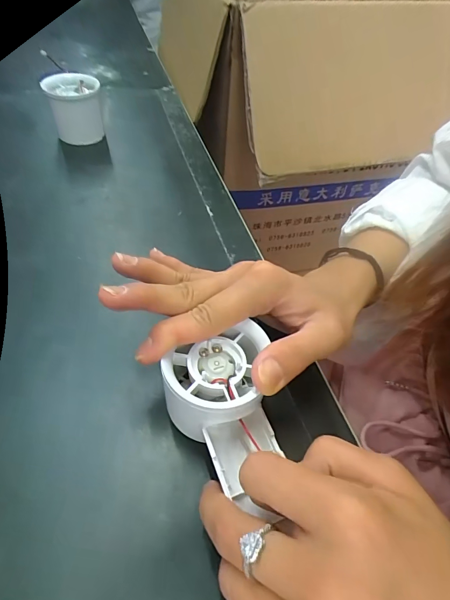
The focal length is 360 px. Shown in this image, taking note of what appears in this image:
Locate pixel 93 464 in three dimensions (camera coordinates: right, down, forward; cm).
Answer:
(-14.4, 18.0, 39.7)

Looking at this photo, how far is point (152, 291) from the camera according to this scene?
0.175 metres

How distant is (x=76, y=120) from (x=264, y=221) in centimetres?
31.9

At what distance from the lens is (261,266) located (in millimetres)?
189

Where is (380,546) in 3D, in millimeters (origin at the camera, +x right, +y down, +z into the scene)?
(48, 76, 112)

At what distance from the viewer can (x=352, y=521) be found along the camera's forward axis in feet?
0.376

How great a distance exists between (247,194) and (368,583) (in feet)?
1.663

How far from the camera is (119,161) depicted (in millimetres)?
383

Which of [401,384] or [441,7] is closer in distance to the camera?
[401,384]

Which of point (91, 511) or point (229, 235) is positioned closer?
point (229, 235)

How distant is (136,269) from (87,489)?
0.299 meters

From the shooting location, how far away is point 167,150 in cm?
40.2

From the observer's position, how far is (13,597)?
0.998 feet

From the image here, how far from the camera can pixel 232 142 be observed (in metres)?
0.496

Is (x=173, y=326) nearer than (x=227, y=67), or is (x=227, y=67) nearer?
(x=173, y=326)

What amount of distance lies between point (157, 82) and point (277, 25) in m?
0.180

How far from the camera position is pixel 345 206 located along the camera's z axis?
0.620 m

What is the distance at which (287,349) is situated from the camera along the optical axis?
0.567 ft

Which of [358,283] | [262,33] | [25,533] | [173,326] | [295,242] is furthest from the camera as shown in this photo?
[295,242]

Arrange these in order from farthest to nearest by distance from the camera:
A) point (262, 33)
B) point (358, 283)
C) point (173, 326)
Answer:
point (262, 33)
point (358, 283)
point (173, 326)

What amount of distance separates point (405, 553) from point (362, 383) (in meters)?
0.248

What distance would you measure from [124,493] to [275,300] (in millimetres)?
322

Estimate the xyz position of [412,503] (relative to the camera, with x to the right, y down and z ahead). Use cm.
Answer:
(6.9, 7.4, 13.3)
